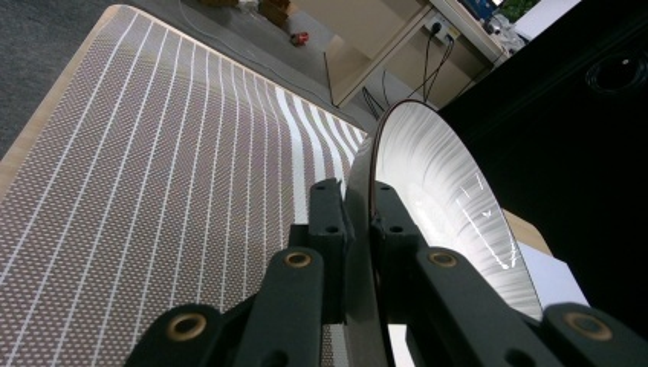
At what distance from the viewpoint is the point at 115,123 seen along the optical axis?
194mm

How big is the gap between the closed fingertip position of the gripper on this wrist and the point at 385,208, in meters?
0.025

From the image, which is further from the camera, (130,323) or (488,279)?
(488,279)

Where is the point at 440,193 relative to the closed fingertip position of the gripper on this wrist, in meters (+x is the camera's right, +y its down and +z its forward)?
(0.058, -0.002, 0.077)

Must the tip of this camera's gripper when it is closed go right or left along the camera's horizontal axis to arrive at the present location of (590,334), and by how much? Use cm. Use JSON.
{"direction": "right", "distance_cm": 3.2}

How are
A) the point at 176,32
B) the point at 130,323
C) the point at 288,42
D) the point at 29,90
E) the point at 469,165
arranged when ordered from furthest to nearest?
the point at 288,42, the point at 29,90, the point at 176,32, the point at 469,165, the point at 130,323

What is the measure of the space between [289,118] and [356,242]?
0.249 metres

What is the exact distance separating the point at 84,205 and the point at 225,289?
0.081 metres

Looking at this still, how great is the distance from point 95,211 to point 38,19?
121.1 cm

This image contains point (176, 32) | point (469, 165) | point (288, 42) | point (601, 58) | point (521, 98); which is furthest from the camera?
point (288, 42)

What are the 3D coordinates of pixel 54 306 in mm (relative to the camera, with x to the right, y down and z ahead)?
(-109, 49, 133)

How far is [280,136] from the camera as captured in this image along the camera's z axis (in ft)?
0.923

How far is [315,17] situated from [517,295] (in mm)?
1523

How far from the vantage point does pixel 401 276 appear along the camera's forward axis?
0.078m

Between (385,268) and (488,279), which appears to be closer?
(385,268)

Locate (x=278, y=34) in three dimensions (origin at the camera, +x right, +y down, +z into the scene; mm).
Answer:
(-256, -867, 1915)

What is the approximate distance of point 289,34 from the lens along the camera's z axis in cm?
200.9

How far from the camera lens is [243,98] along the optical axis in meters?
0.289

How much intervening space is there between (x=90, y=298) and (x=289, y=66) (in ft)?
5.882

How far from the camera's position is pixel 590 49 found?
4.074ft

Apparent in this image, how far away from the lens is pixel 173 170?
0.200 m

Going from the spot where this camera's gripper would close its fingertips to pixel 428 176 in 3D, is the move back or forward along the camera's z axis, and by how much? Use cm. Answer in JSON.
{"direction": "forward", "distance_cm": 7.1}

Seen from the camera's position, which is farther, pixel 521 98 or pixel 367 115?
pixel 367 115

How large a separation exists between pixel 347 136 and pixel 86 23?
1.169 metres

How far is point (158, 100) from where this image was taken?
0.732ft

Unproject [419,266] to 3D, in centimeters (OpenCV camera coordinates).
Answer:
(2.0, 1.7, 6.8)

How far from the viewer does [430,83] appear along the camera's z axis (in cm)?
171.5
